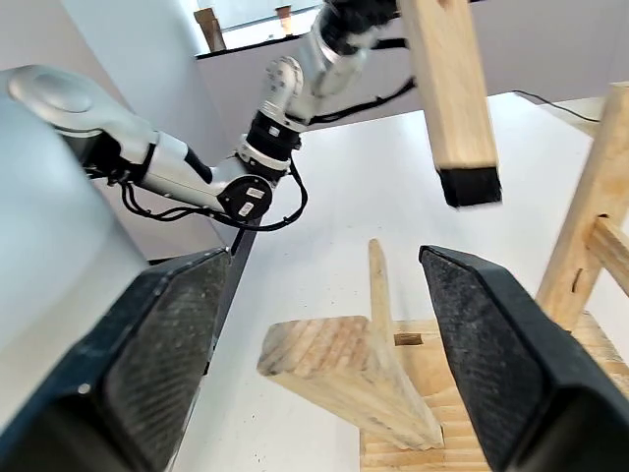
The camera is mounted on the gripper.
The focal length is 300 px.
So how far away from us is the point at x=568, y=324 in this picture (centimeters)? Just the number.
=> 29.1
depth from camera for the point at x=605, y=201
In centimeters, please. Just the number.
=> 21.4
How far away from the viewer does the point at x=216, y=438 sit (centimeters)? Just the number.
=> 30.2
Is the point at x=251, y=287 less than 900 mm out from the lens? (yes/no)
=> Yes.
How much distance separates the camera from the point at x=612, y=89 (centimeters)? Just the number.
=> 18.9
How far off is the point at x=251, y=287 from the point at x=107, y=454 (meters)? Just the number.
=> 0.431
